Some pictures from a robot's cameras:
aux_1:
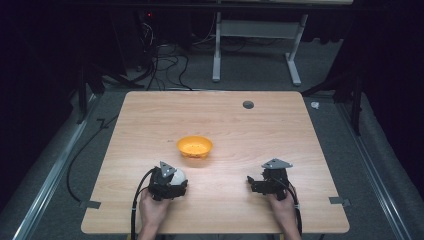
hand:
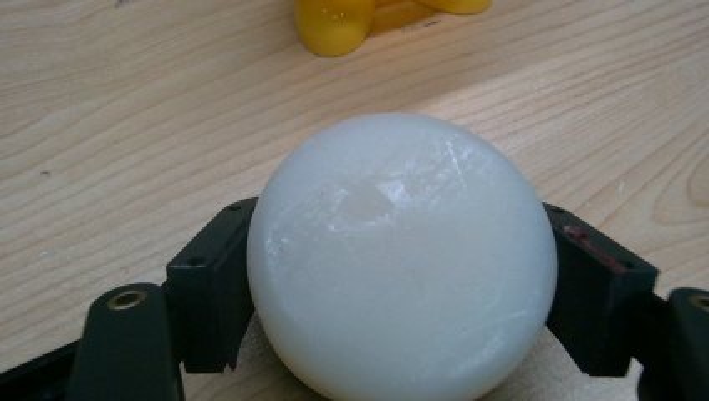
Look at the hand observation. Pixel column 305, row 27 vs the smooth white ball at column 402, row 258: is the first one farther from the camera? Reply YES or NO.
YES.

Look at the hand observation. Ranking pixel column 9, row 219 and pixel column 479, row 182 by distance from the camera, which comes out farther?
Pixel column 9, row 219.

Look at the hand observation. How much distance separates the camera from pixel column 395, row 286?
About 6.3 cm.

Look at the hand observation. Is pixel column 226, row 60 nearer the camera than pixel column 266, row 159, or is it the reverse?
Pixel column 266, row 159.

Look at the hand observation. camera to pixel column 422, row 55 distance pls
About 14.5 cm.

